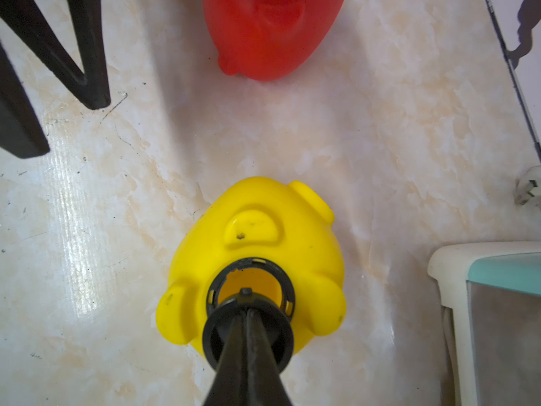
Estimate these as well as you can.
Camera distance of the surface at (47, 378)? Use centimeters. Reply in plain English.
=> The depth is 16.5 cm.
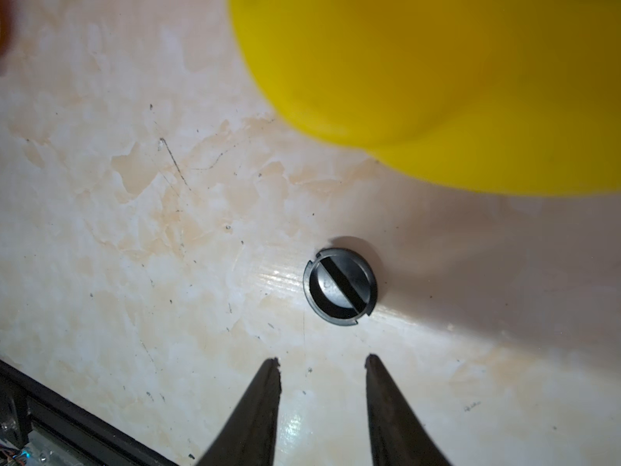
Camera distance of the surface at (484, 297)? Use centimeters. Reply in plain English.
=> The depth is 11.1 cm.
